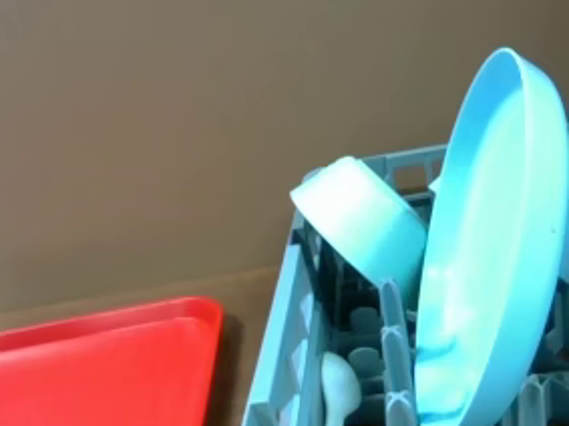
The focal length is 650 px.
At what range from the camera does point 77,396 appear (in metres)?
0.491

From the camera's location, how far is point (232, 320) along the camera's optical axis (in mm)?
554

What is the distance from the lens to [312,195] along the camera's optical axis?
16.35 inches

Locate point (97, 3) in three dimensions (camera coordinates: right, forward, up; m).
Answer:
(-0.154, 0.566, 0.173)

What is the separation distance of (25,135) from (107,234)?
4.52 inches

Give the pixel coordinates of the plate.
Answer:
[489, 252]

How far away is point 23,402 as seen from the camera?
0.500 m

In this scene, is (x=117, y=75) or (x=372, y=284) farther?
(x=117, y=75)

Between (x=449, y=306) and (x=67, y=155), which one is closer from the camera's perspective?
(x=449, y=306)

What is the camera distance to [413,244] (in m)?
0.398

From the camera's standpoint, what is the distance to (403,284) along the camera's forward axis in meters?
0.398

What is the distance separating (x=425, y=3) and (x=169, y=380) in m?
0.366

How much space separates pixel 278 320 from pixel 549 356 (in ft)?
0.573

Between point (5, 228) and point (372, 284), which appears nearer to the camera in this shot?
point (372, 284)

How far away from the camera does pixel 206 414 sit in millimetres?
420

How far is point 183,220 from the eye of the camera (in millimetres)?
632

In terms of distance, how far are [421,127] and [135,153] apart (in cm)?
26.0

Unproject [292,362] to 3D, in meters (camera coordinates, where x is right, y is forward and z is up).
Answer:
(0.004, 0.312, -0.073)
